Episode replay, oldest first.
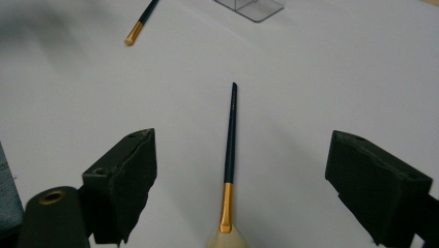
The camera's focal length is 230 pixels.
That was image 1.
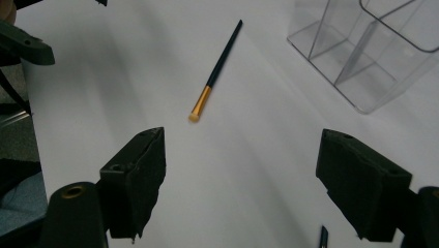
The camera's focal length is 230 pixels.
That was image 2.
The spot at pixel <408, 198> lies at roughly 65 millimeters from the camera.
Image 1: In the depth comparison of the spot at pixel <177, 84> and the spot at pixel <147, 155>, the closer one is the spot at pixel <147, 155>.
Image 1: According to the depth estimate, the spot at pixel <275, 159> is 186 millimeters from the camera.
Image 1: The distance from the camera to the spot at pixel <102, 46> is 288 millimeters.
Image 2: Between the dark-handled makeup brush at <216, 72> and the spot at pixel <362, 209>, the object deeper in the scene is the dark-handled makeup brush at <216, 72>.
